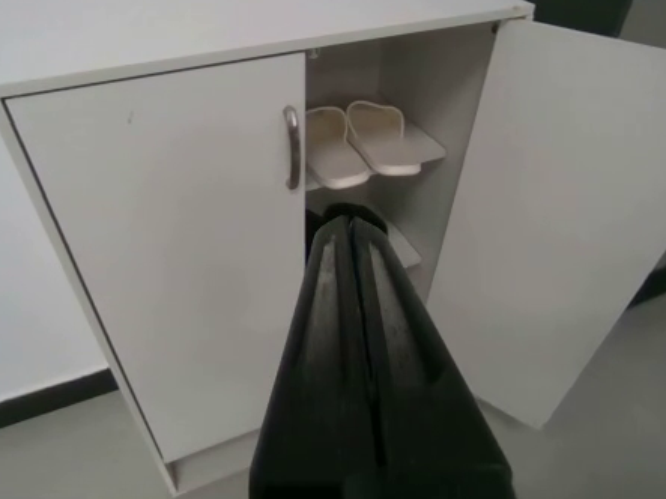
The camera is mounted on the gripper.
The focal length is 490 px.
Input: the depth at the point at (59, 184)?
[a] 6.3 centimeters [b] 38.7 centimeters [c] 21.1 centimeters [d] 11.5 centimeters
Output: b
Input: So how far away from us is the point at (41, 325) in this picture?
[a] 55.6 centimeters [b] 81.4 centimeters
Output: b
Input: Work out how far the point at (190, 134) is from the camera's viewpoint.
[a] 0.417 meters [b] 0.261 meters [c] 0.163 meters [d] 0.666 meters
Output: a
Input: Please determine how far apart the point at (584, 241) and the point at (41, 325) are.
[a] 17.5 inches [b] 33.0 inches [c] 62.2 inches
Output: b
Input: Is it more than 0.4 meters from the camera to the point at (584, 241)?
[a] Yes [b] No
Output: a
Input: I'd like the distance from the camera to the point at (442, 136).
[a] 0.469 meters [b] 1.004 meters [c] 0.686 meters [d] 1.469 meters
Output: c
